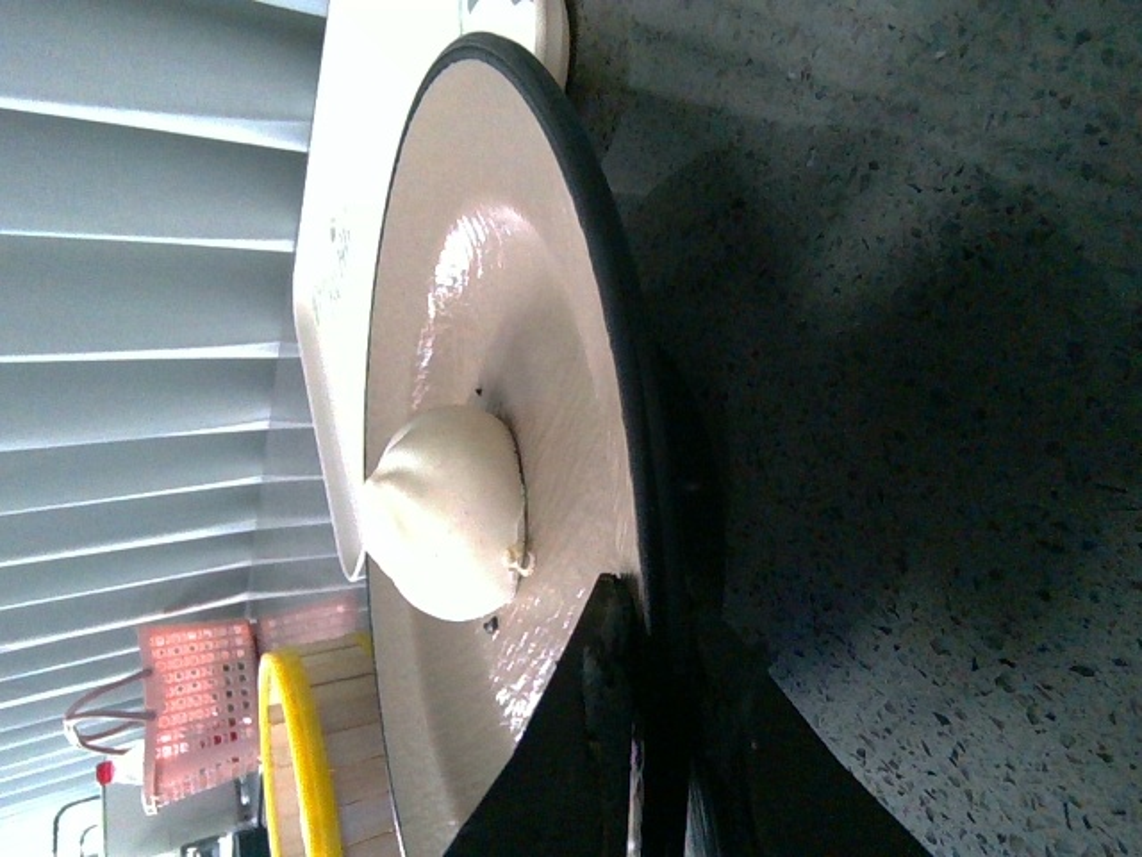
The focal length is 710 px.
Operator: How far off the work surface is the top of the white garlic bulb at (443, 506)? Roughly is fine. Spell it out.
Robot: six centimetres
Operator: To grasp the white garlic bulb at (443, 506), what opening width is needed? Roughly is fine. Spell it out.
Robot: four centimetres
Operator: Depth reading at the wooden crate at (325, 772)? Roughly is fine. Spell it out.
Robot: thirty-two centimetres
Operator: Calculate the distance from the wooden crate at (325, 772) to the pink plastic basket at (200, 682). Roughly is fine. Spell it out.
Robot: one hundred centimetres
